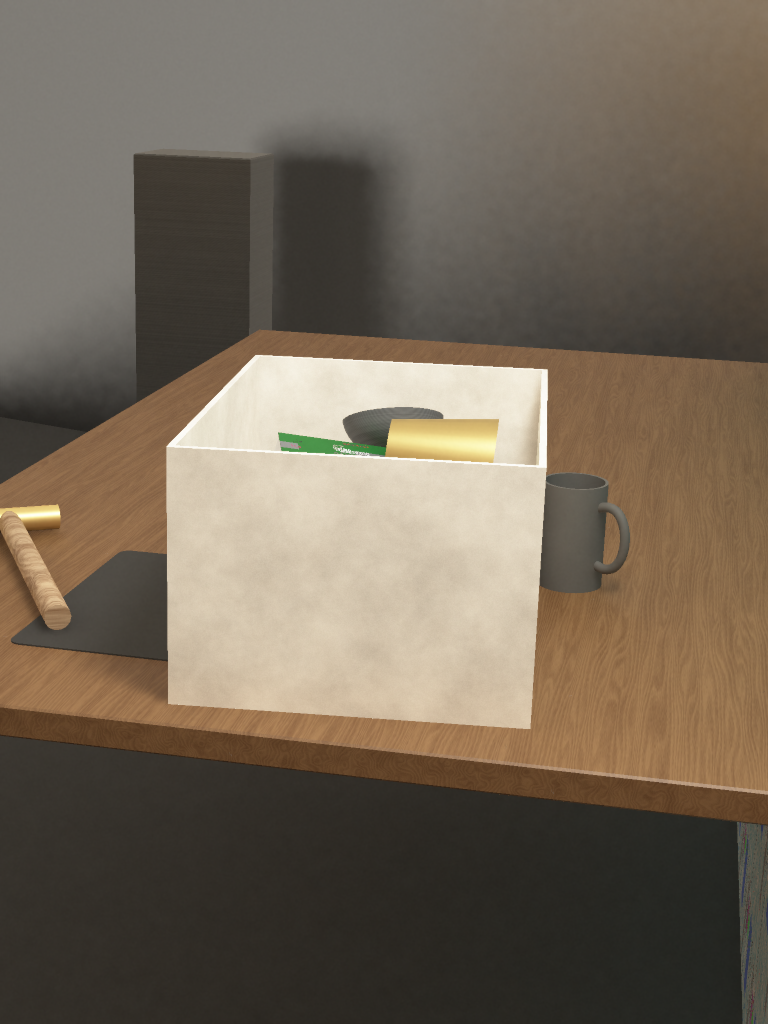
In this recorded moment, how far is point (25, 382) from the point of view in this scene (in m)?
5.521

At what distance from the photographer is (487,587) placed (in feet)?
4.162

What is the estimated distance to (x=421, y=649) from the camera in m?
1.289

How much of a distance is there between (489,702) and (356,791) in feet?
5.356

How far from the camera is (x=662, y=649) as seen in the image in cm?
148.2

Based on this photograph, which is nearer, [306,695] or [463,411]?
[306,695]

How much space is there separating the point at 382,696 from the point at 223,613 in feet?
0.480

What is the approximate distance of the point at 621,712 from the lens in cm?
133.7

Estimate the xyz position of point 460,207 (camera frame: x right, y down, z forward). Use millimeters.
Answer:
(220, -874, 4582)

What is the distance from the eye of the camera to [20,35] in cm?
518.6

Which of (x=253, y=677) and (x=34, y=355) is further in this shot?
(x=34, y=355)

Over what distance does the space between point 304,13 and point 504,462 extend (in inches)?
132.37

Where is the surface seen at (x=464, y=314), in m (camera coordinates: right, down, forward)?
(0.235, -0.576, 4.655)

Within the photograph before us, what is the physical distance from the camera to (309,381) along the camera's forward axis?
64.63 inches

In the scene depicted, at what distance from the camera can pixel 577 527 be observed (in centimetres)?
160.8

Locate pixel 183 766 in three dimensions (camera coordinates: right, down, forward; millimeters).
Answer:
(-372, 472, 2961)

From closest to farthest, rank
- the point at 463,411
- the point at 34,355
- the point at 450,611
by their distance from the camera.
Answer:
1. the point at 450,611
2. the point at 463,411
3. the point at 34,355

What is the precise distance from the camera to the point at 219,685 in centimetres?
131.5

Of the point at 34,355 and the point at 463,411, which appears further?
the point at 34,355

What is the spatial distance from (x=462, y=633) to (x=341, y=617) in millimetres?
98

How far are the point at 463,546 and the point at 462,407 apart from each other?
1.298ft

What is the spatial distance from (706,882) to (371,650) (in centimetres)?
150.2

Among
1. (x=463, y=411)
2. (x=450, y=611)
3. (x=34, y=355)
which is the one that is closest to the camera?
(x=450, y=611)
